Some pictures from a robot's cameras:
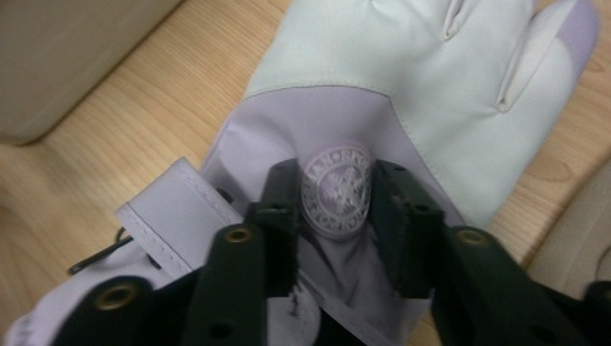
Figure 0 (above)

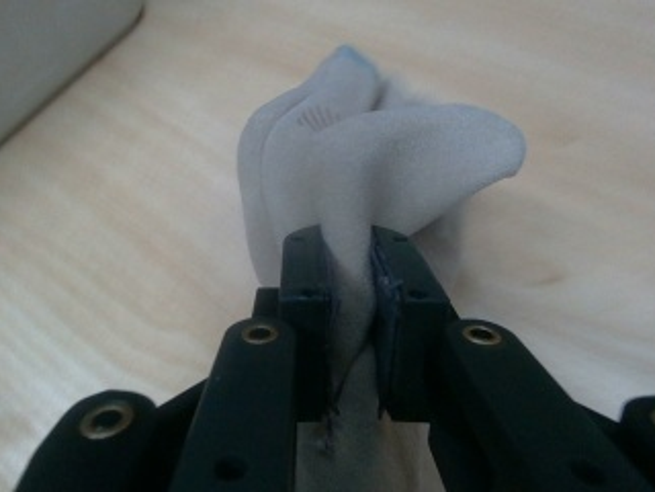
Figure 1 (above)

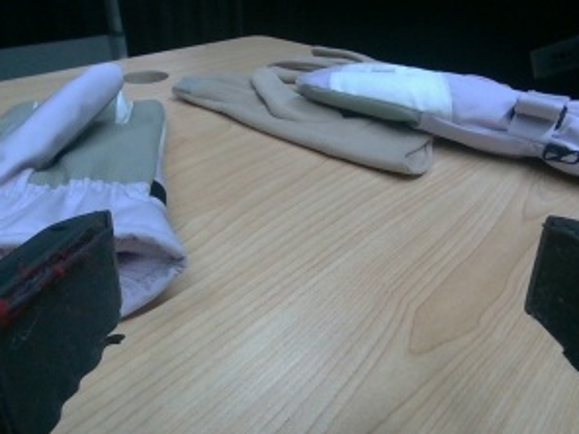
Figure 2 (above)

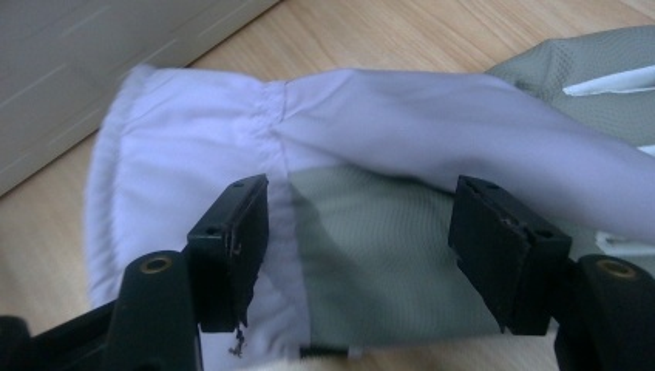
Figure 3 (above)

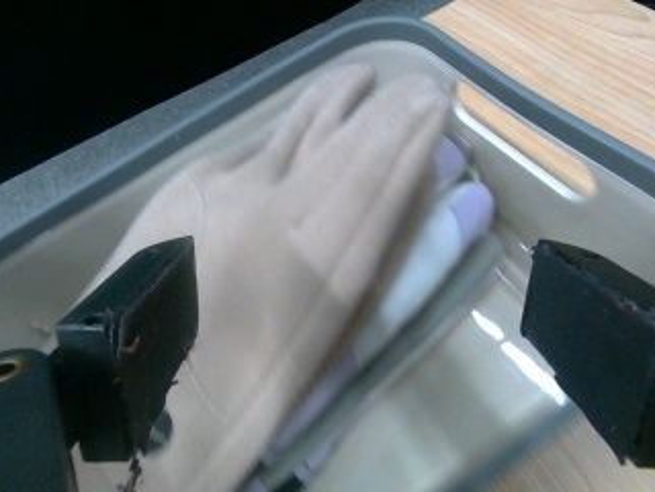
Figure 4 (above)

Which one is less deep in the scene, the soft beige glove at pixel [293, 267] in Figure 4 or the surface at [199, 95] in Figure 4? soft beige glove at pixel [293, 267] in Figure 4
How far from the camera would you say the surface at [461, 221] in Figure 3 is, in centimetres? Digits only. 8.7
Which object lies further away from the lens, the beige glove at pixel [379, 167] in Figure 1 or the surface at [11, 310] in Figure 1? surface at [11, 310] in Figure 1
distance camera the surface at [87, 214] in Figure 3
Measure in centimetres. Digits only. 9.1
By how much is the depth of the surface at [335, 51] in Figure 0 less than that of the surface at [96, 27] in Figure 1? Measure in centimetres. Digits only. 11.0
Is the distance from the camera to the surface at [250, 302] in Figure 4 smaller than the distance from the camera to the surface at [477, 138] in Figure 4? yep
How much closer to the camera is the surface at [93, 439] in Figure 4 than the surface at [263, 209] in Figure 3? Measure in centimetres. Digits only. 2.3
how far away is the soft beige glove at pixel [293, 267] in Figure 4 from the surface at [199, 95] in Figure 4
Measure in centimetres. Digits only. 131.9
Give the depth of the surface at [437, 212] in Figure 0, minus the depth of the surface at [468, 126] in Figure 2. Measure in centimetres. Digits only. -21.8
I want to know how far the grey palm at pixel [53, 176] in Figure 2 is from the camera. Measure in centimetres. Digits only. 20.4
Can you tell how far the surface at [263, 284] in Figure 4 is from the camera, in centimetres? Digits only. 14.6
